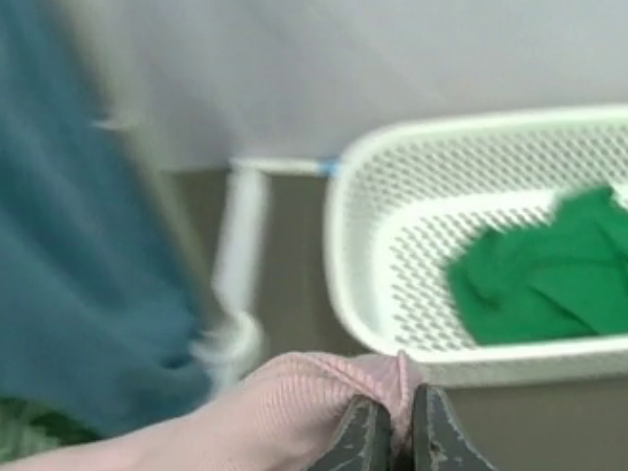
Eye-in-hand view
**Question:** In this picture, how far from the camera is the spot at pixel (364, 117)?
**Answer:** 732mm

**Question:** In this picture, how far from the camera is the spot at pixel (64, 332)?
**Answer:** 429mm

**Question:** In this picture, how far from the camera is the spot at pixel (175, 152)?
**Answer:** 777mm

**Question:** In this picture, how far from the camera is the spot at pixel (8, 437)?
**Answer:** 441mm

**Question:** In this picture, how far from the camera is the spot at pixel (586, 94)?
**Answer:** 698mm

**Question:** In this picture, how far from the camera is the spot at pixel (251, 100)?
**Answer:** 724mm

